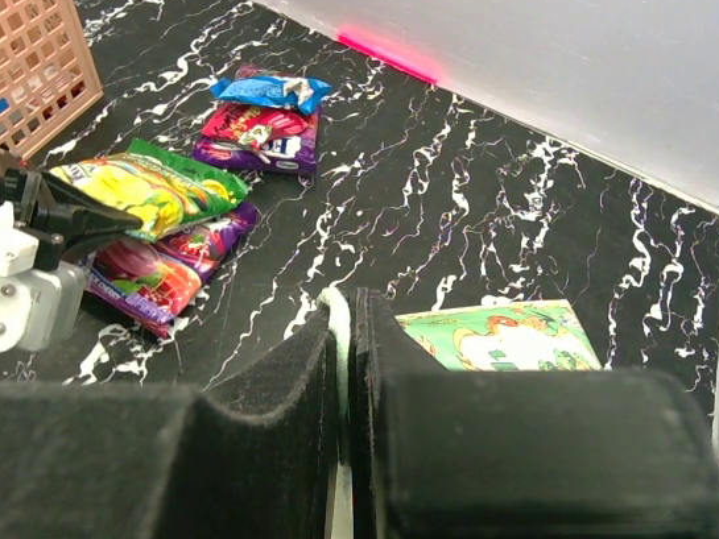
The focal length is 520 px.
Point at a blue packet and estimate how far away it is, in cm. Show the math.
Location: (286, 92)
Opposite edges: (218, 81), (322, 98)
Apparent size = √((322 - 218)² + (98 - 81)²) = 105 px
Actual size ≈ 11.2 cm
Distance = focal length · actual size / apparent size = 520 · 11.2 / 105 = 55.5 cm
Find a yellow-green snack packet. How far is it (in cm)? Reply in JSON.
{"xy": [174, 191], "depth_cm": 44.1}
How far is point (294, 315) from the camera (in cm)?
48.4
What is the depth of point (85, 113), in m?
0.580
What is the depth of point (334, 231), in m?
0.546
